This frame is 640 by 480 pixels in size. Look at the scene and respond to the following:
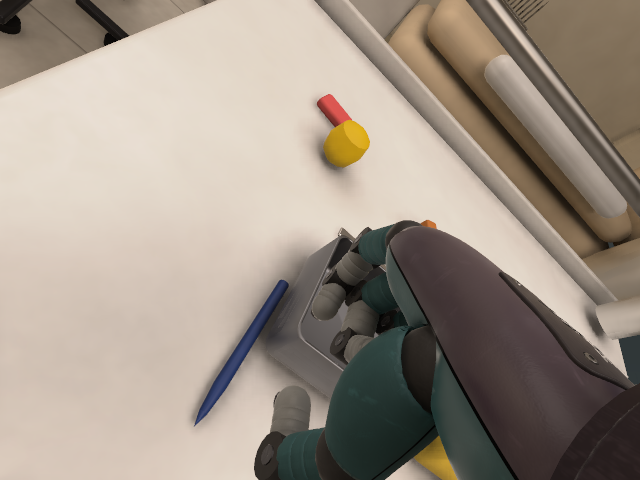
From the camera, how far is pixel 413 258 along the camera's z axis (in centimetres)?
11.7

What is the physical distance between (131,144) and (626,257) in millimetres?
1664

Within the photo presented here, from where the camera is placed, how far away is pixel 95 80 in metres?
0.302

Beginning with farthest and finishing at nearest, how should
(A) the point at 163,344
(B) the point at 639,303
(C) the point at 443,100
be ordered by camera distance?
(C) the point at 443,100 → (B) the point at 639,303 → (A) the point at 163,344

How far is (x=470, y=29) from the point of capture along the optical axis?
1.182 m

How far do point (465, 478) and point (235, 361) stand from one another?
214 millimetres

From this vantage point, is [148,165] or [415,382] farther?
[148,165]

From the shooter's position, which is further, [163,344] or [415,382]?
[163,344]

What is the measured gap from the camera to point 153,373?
0.238 m

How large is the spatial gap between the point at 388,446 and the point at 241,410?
19.3 centimetres

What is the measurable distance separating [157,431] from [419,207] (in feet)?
1.383

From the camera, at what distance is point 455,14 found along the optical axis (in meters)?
1.165

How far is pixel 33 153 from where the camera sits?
0.250 meters

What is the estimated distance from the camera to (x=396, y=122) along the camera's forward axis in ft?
1.965

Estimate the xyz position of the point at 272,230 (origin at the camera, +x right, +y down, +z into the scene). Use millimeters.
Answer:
(-45, -9, 348)

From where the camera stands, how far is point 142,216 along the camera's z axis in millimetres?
278

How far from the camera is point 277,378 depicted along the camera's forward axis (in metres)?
0.288

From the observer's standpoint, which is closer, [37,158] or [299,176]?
[37,158]

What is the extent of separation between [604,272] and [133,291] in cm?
165.9

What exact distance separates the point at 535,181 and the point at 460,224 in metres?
1.021

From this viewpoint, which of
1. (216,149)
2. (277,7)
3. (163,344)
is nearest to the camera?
(163,344)

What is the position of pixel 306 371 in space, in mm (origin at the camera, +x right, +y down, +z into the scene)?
(-10, 100, 280)

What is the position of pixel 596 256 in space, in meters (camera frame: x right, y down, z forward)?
(1.094, 0.065, 1.458)
